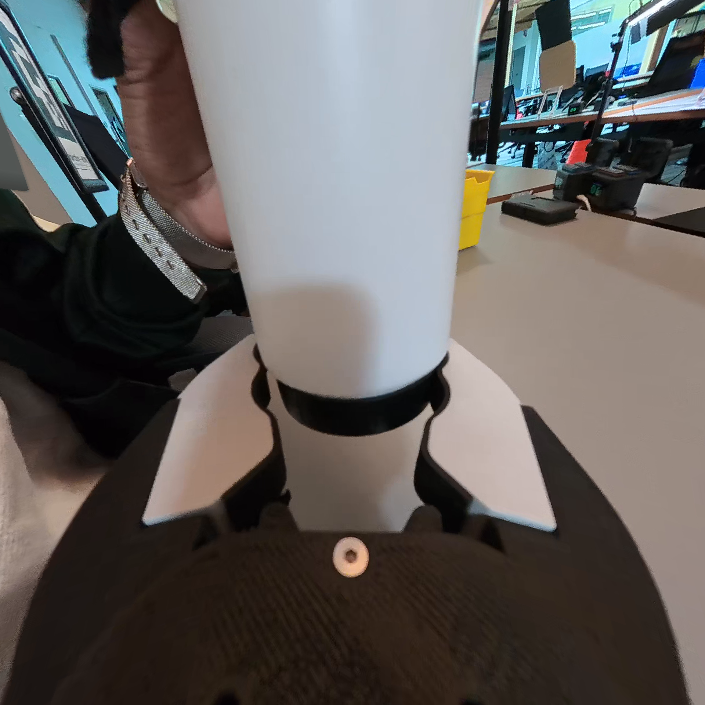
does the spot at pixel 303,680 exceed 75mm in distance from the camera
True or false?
False.
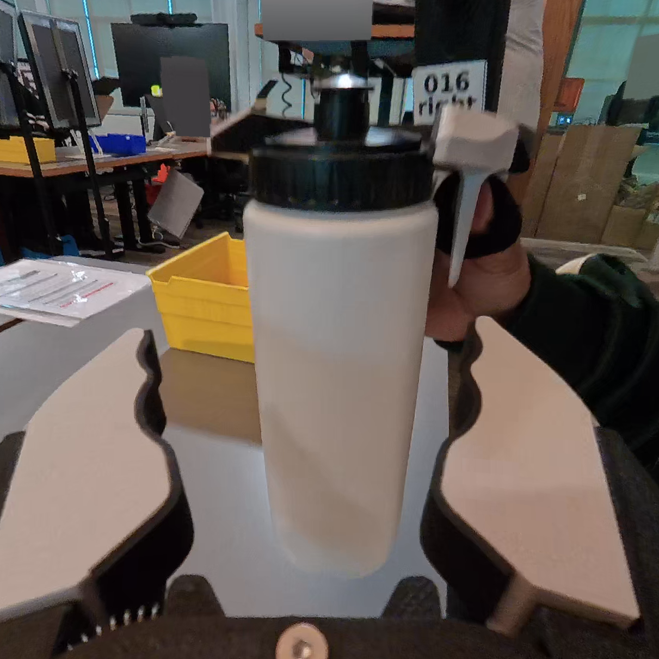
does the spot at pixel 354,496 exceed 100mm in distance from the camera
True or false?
True.
